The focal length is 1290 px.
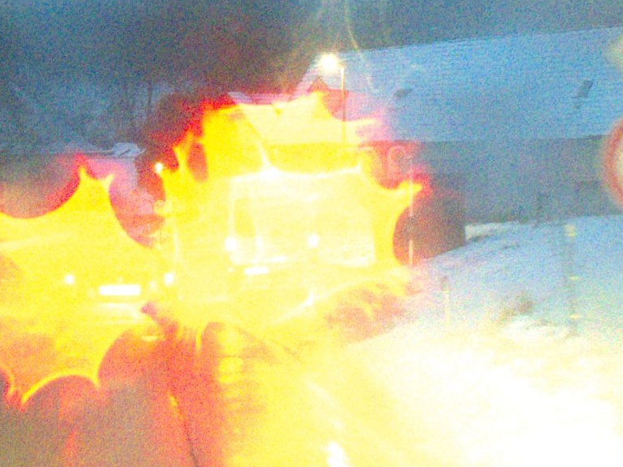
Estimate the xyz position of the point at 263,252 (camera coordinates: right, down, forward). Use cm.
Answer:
(-105, 40, 2829)

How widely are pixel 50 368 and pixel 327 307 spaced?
9.62m

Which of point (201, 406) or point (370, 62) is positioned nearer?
point (201, 406)

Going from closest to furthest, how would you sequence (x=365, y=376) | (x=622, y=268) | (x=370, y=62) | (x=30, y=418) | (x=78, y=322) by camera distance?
(x=30, y=418) → (x=365, y=376) → (x=78, y=322) → (x=622, y=268) → (x=370, y=62)

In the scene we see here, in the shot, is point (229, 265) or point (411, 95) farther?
point (411, 95)

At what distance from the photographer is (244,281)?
2817cm

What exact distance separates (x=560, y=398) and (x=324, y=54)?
67.9 metres

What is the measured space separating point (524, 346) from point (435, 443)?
3.25 meters

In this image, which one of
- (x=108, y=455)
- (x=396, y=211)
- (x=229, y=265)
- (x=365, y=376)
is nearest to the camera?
(x=108, y=455)

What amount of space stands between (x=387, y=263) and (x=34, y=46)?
13840 mm

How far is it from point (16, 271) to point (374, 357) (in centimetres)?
495

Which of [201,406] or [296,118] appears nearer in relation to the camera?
[201,406]

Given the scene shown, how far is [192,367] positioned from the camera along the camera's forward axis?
629 inches

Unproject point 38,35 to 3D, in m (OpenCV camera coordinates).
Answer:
(-9.16, -6.35, 42.76)

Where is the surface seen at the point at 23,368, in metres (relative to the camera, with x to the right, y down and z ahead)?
(-3.56, 1.60, 15.80)

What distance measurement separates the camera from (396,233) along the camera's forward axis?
39.1 m

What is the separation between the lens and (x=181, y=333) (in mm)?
16240

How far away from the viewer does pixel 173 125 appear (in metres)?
70.6

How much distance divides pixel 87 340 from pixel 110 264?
95 centimetres

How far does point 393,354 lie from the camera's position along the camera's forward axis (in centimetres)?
1418

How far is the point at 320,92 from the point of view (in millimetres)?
72865

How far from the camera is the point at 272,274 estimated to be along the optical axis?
28294 mm

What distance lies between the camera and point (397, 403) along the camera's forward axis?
1098 centimetres
